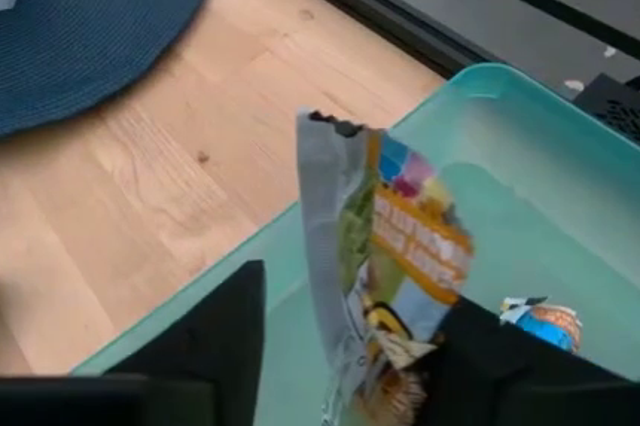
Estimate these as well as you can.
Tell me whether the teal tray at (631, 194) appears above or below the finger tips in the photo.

above

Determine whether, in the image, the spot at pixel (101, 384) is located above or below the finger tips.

below

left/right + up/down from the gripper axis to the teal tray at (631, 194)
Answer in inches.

right: 6.2 in, down: 0.9 in

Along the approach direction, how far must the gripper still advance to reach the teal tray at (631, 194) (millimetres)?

119 mm

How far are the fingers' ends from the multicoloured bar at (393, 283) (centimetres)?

3.2 cm

